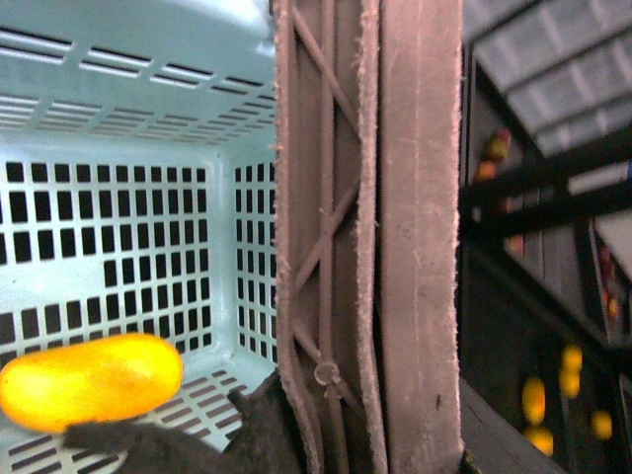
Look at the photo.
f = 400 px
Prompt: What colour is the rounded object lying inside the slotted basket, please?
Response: Yellow-orange

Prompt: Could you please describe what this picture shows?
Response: A close-up wrist-camera view shows a brownish ribbed gripper part in front of a pale slotted basket holding a yellow-orange fruit-like object, with blurry shelves of colourful items in the background.

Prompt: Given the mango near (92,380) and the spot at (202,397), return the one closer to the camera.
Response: The nearer one is the mango near (92,380).

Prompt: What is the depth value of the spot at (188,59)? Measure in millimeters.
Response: Close to 171 millimetres.

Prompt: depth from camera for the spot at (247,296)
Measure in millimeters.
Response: The spot at (247,296) sits about 370 millimetres away.

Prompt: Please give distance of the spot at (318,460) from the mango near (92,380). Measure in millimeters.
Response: About 254 millimetres.

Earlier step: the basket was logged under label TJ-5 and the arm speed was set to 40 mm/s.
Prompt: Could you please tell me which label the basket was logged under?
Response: The basket was logged under label TJ-5.

